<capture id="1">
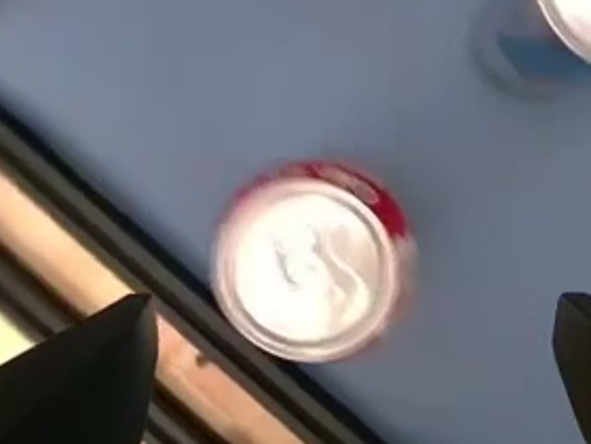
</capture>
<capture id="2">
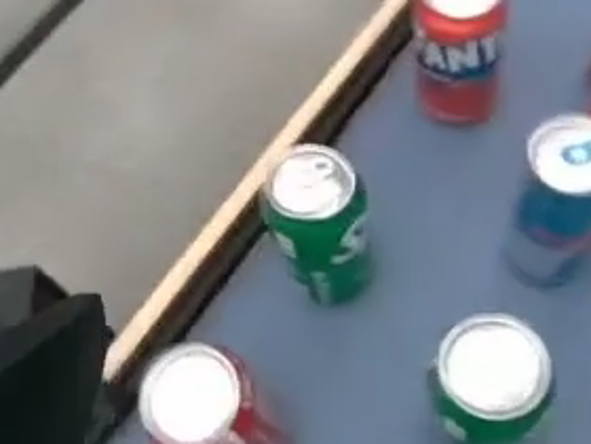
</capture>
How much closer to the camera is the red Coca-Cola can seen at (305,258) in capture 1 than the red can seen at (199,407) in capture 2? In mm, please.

156 mm.

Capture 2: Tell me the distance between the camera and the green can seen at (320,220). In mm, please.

411 mm.

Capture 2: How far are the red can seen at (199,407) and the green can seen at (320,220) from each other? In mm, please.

127 mm.

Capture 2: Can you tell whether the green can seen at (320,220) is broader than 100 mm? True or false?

False.

